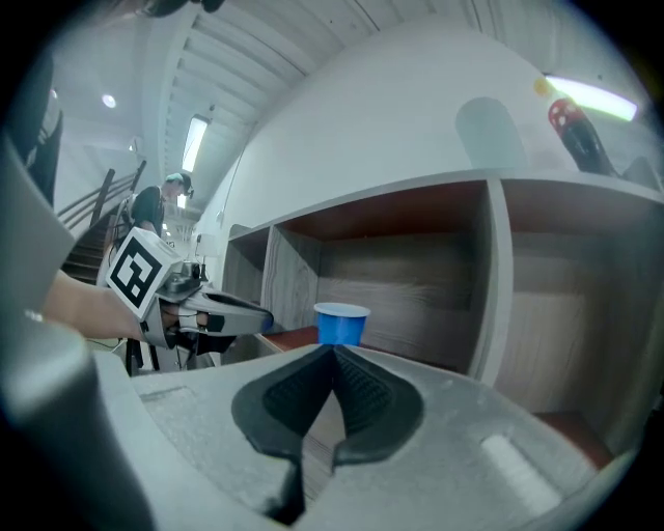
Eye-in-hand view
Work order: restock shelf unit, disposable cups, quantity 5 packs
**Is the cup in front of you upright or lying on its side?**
The cup is upright.

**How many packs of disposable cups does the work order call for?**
5 packs

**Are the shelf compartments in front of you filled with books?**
No, they aren't.

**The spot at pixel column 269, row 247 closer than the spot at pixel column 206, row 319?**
no

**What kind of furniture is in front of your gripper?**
It is a wooden shelving unit with open compartments.

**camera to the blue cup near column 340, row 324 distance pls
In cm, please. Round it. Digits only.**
18

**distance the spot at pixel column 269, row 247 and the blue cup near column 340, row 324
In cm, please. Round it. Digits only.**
19

